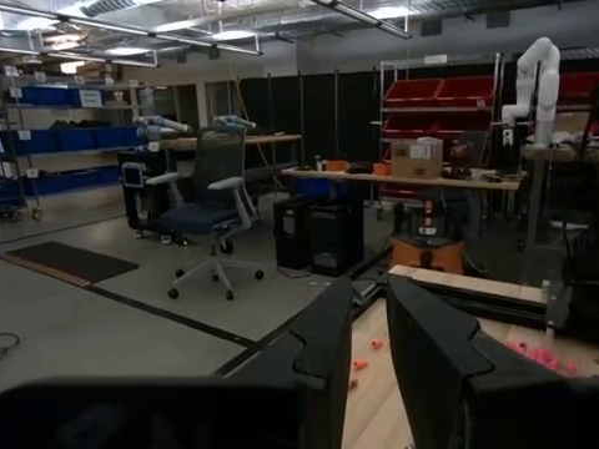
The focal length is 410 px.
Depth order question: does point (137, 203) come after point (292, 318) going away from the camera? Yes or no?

Yes

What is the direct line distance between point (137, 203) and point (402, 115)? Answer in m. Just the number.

2.59

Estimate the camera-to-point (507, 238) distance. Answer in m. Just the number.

3.27

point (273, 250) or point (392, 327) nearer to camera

point (392, 327)

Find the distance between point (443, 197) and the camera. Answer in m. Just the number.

2.79

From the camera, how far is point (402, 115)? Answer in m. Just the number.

3.75

